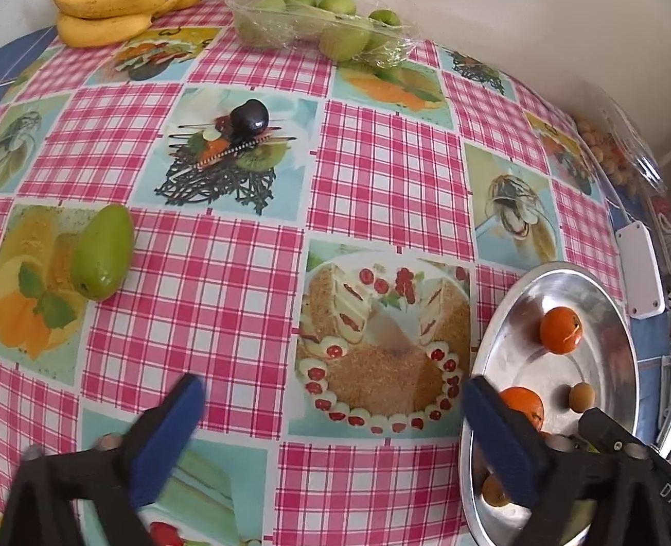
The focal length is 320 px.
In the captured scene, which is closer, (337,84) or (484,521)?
(484,521)

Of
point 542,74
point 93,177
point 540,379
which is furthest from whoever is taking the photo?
point 542,74

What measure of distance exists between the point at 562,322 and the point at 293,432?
200 millimetres

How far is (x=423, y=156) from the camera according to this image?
241 mm

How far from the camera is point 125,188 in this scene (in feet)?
0.588

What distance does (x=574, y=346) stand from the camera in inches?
7.25

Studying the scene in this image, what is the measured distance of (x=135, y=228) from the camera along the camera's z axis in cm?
17.3

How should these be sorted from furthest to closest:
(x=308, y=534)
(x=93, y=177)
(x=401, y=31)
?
(x=401, y=31) > (x=93, y=177) > (x=308, y=534)

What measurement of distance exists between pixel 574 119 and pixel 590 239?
9.97 inches

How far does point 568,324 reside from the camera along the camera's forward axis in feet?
0.605

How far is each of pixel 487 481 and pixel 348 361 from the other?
12.7 centimetres

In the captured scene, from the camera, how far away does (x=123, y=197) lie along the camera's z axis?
17.7 centimetres

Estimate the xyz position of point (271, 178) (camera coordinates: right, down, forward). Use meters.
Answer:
(-0.043, -0.064, 0.204)

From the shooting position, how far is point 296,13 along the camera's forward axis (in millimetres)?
197

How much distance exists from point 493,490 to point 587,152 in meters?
0.459

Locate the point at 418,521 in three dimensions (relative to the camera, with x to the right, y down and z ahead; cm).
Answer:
(5.3, 15.5, 14.9)

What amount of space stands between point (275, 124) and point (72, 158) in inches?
6.76

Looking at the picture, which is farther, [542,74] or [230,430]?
[542,74]

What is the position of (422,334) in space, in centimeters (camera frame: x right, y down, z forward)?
(5.5, 3.8, 19.1)

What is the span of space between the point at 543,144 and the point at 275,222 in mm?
334

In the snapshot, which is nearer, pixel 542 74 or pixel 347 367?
pixel 347 367

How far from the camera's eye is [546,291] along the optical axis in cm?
20.7

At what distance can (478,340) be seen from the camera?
199 millimetres
